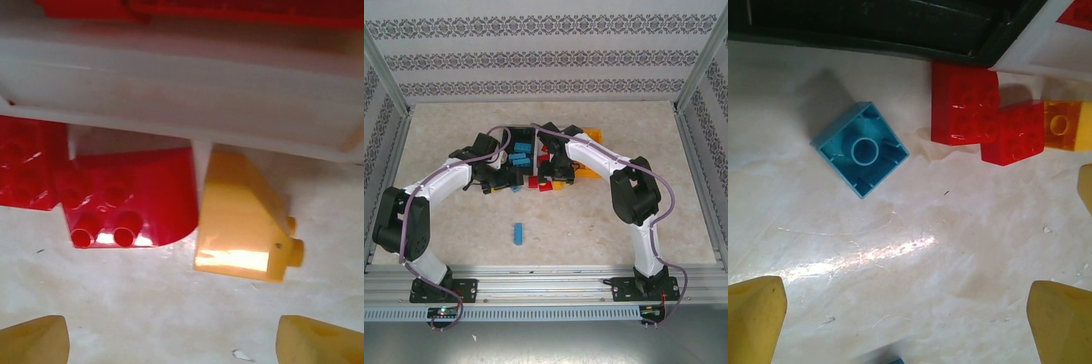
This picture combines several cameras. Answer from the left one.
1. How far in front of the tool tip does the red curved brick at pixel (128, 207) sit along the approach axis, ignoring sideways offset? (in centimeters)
3.7 cm
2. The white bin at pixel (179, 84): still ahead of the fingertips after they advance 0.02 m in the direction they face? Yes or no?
No
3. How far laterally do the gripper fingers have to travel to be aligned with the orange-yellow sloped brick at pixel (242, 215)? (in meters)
0.020 m right
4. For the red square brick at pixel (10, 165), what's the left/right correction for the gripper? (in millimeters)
57 mm left
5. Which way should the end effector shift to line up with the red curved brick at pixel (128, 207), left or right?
Left
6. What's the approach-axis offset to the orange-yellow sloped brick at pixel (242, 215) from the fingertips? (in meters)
0.017 m
